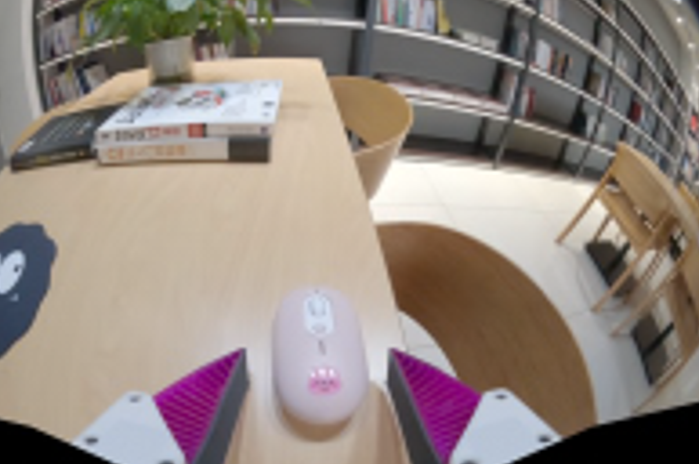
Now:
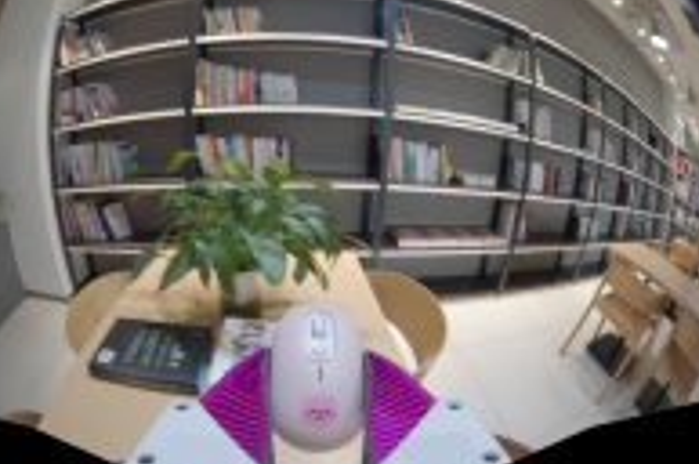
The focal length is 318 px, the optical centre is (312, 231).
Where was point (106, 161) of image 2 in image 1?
[87, 25]
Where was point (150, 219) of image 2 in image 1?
hidden
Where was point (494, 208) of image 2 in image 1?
[495, 76]
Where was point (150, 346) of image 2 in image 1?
[67, 126]
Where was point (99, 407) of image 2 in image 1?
[6, 193]
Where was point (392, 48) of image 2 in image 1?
out of view
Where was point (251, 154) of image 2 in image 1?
out of view
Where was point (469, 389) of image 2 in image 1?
hidden
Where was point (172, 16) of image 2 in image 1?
out of view
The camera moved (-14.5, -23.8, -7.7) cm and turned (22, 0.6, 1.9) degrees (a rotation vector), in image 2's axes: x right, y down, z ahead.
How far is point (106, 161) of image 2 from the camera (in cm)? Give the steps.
In image 1: (87, 25)
Lens distortion: too large to triangulate
Depth by eye ~ 172.8 cm
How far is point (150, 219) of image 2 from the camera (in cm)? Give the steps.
In image 1: hidden, so can't triangulate
Depth by eye ~ 211.6 cm
